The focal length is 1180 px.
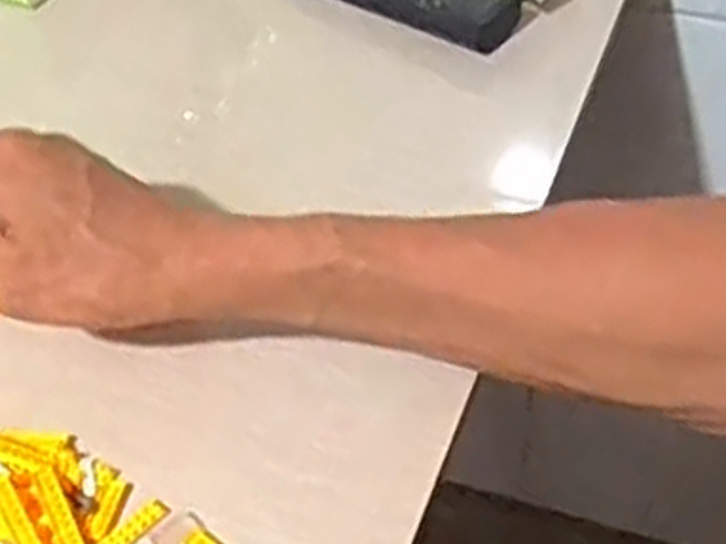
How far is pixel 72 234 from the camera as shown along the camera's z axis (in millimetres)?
426

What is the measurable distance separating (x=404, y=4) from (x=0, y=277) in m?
0.286

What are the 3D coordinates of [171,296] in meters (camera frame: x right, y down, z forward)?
(-0.070, 0.009, 0.427)

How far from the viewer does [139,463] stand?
0.441 metres

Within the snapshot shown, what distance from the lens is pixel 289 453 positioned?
441mm

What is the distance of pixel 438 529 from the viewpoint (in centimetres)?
109.8

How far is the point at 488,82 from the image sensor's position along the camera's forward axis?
601 millimetres

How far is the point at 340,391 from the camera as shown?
0.459 m

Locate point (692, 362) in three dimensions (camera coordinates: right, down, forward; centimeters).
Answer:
(10.9, 3.0, 39.0)

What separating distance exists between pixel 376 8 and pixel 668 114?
0.256 m

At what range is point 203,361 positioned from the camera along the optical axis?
477mm

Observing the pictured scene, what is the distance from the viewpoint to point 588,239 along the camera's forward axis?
1.316ft

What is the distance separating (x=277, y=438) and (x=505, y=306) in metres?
0.105

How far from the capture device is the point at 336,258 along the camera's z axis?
1.361ft

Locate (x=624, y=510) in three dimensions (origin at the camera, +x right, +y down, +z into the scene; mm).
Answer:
(244, 223, 1102)

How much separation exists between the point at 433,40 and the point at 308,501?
28.1cm

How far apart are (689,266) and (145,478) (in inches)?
8.25

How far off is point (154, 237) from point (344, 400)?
0.320 ft

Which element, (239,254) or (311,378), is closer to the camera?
(239,254)

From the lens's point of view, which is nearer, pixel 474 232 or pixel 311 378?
pixel 474 232
